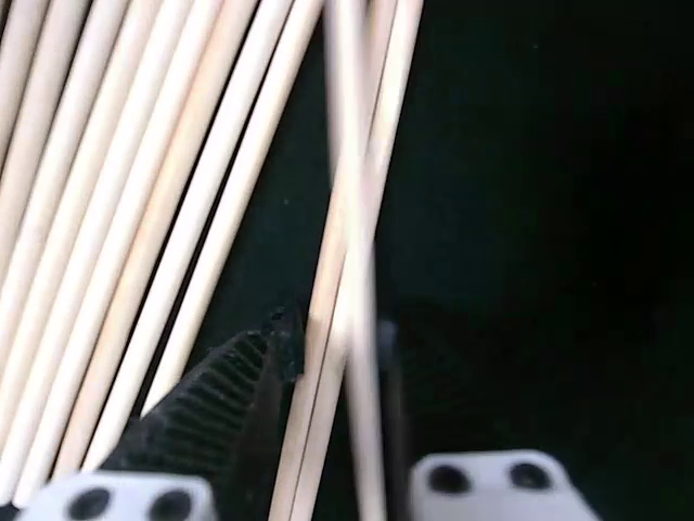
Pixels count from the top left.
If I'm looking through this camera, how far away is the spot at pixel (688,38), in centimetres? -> 12.3 centimetres
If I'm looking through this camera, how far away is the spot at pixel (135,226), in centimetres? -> 13.8 centimetres
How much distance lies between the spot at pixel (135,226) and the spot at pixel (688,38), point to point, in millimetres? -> 153 millimetres
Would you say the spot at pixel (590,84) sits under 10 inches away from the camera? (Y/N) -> Y
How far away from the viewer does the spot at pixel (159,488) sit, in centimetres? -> 7.4 centimetres
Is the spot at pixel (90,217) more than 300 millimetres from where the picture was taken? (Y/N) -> N
